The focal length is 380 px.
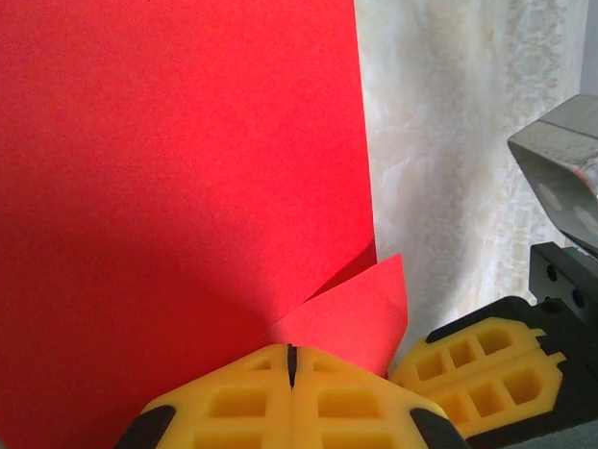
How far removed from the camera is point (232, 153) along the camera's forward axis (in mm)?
80

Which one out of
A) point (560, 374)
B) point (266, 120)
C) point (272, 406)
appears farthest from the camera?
point (560, 374)

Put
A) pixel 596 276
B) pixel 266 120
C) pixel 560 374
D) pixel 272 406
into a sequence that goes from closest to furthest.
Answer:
pixel 272 406, pixel 266 120, pixel 560 374, pixel 596 276

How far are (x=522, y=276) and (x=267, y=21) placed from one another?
0.330 m

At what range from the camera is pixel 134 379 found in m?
0.068

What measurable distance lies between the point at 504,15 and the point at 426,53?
0.109 metres

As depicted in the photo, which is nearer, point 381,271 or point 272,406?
point 272,406

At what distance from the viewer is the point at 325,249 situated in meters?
0.107

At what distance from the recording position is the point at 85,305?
0.060m

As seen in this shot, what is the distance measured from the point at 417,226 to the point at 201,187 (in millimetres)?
105

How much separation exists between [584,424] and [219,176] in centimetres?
11.0

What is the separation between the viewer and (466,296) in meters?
0.215

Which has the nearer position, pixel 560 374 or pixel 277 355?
pixel 277 355

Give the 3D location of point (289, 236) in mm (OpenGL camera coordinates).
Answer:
(-2, -3, -96)

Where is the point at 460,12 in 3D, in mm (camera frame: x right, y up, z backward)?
(70, 92, -166)

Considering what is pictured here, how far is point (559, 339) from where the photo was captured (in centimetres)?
11.9

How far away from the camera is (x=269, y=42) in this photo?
0.278 feet

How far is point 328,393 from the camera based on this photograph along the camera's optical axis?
0.234ft

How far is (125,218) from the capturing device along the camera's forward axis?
0.064 metres

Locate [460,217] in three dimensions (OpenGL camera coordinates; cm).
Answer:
(8.1, 0.3, -19.1)

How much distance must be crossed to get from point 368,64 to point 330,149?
0.033 metres

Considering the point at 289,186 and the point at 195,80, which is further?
the point at 289,186

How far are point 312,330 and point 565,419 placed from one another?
2.76 inches
